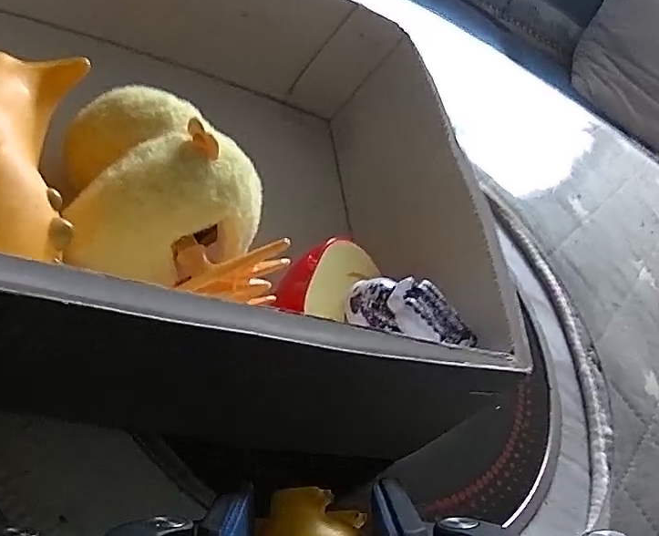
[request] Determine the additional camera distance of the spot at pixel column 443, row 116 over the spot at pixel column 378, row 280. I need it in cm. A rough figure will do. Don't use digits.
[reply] Six centimetres
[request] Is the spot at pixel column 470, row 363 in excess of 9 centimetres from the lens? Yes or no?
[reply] Yes
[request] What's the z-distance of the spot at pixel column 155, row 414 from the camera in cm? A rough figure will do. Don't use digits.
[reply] Eighteen centimetres
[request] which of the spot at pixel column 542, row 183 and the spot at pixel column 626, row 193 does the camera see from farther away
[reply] The spot at pixel column 626, row 193
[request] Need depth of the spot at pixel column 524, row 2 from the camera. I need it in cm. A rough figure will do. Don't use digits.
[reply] One hundred seventy-eight centimetres
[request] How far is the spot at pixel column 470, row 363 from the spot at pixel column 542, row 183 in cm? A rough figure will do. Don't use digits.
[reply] Thirty-one centimetres
